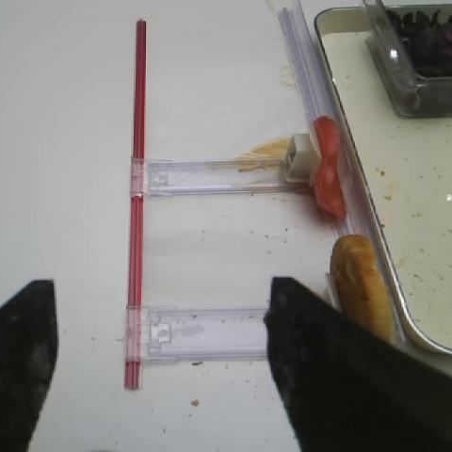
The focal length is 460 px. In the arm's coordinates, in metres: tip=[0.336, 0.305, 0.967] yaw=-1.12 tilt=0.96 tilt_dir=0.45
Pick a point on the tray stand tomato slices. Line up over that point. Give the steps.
Tray stand tomato slices: pixel (328, 178)
Spot straight below the gripper: (159, 430)
Error right in the image ~ 0.128 m
Error up in the image ~ 0.164 m
Image right, in the arm's axes = (cos(yaw), sin(yaw)) = (cos(-1.12), sin(-1.12)) = (0.436, -0.900)
Image up, in the arm's axes = (-sin(yaw), cos(yaw)) = (0.900, 0.436)
Move = error right * image right + error up * image up = 0.128 * (0.436, -0.900) + 0.164 * (0.900, 0.436) = (0.203, -0.044) m
Target = tip + move = (0.336, 0.305) + (0.203, -0.044) = (0.539, 0.261) m
Length of the move = sqrt(0.203**2 + (-0.044)**2) = 0.208 m
Lined up before moving (within 0.02 m)? 0.208 >= 0.02, so no
